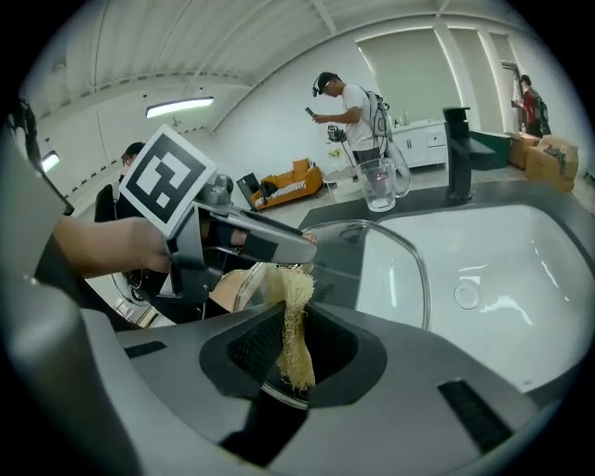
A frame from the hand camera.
Input: Give the pixel coordinates of the lid.
Output: (x=400, y=256)
